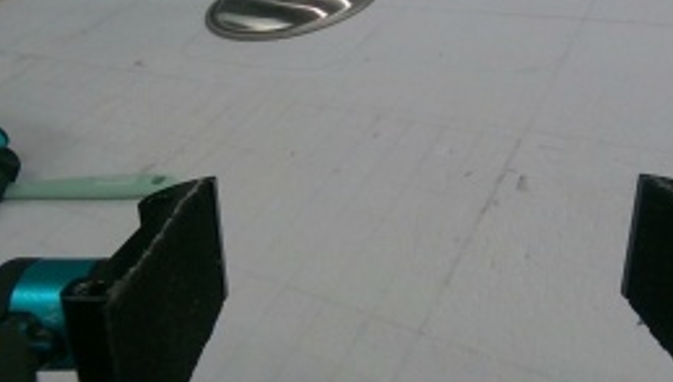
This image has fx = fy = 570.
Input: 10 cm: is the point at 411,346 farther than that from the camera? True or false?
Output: True
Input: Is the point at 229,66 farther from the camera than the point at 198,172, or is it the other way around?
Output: The point at 229,66
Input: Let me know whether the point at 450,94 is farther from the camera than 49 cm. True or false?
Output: False
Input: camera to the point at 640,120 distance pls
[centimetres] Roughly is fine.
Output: About 26 cm
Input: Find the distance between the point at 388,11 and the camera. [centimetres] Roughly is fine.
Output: About 41 cm
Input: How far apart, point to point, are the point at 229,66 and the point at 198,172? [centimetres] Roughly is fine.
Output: About 12 cm
